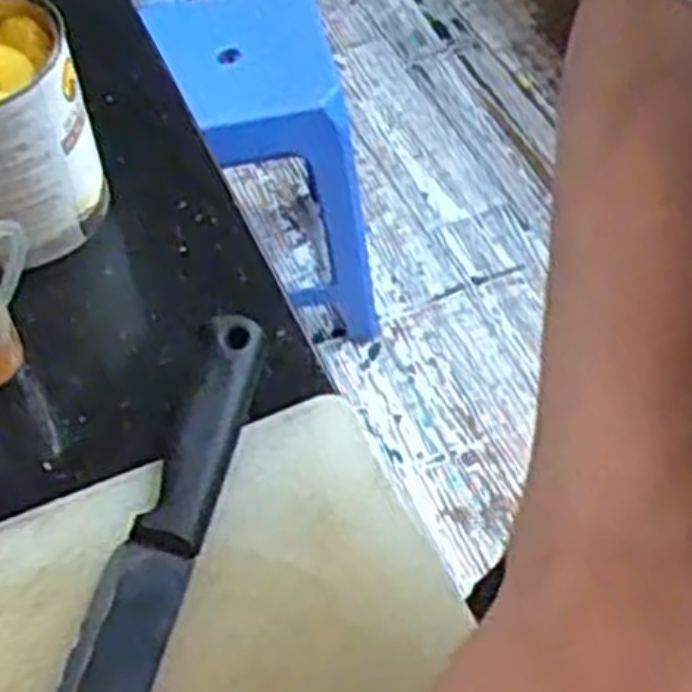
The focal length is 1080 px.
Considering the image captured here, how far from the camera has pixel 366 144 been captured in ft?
5.875

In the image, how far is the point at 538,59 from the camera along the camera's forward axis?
1964mm

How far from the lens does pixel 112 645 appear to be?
0.428 meters

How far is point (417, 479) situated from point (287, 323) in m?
0.930

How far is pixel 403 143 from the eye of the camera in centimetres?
181.7

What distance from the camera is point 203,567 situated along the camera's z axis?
450mm

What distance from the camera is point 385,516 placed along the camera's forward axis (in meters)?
0.467

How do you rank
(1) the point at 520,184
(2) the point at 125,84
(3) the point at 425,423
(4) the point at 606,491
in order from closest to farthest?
(4) the point at 606,491 → (2) the point at 125,84 → (3) the point at 425,423 → (1) the point at 520,184

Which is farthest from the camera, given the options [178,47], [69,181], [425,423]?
[425,423]

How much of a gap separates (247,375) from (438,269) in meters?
1.205

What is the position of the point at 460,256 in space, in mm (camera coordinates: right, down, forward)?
(176, -139, 1689)

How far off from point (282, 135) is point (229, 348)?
875 mm

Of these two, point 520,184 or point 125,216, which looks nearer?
point 125,216

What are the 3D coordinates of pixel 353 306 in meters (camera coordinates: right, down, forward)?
(0.010, -0.057, 1.553)

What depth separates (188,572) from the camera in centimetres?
44.6

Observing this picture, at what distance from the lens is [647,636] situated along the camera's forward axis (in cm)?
20.8

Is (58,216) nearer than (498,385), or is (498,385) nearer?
(58,216)

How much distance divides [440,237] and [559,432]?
1.478m

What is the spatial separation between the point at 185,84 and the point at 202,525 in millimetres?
892

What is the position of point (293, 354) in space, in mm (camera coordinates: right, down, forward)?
(-27, 4, 545)

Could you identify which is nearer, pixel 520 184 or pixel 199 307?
pixel 199 307

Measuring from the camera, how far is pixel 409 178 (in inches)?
69.68

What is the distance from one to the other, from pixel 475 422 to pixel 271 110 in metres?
0.521
